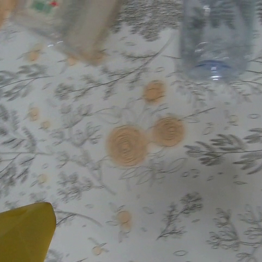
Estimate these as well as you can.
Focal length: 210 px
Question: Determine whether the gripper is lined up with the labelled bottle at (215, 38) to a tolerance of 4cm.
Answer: no

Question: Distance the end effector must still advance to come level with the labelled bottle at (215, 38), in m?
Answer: about 0.132m

